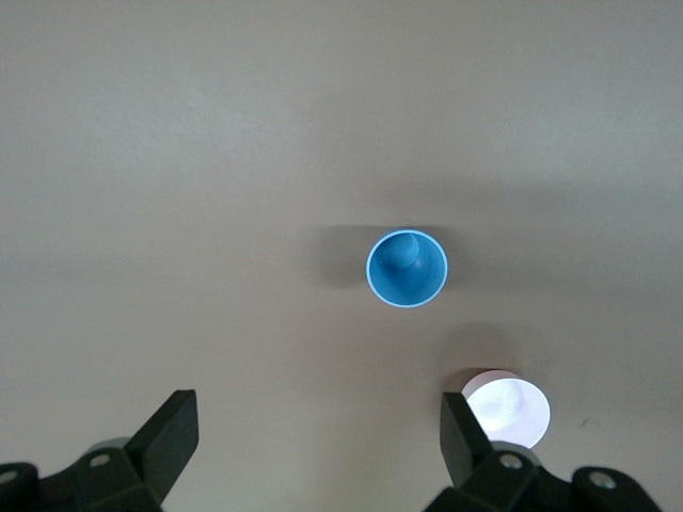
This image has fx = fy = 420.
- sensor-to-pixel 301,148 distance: 50.6 cm
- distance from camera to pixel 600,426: 59.5 cm
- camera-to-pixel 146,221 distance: 52.9 cm
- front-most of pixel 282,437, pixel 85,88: pixel 85,88
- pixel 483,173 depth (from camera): 51.1 cm
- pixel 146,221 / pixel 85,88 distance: 17.0 cm
